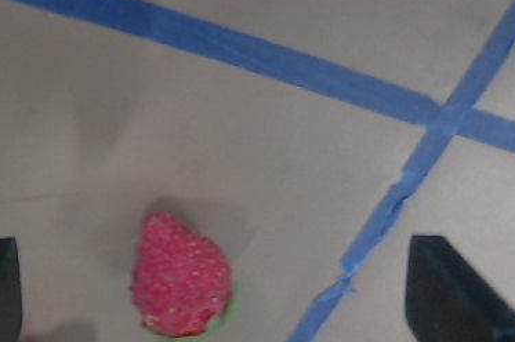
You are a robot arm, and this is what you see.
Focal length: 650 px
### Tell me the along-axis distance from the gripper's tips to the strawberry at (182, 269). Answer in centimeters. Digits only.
2.0

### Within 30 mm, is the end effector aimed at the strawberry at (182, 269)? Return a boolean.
True

